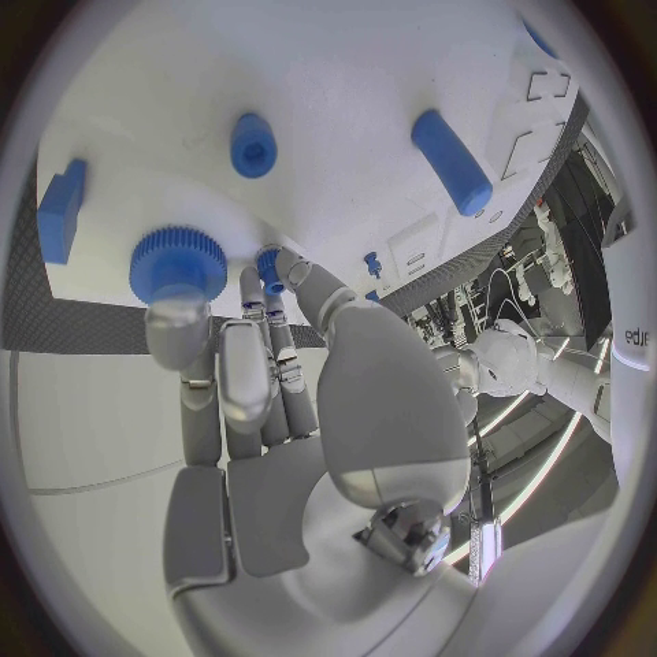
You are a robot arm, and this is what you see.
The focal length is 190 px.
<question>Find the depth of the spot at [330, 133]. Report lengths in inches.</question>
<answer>2.4 inches.</answer>
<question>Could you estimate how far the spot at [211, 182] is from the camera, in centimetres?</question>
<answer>6.2 centimetres.</answer>
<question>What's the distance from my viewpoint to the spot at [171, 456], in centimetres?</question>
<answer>60.7 centimetres.</answer>
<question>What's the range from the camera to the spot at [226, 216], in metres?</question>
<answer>0.080 metres.</answer>
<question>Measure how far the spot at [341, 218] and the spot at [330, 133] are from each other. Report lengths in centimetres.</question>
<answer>5.4 centimetres.</answer>
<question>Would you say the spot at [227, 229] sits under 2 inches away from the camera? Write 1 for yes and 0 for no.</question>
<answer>0</answer>
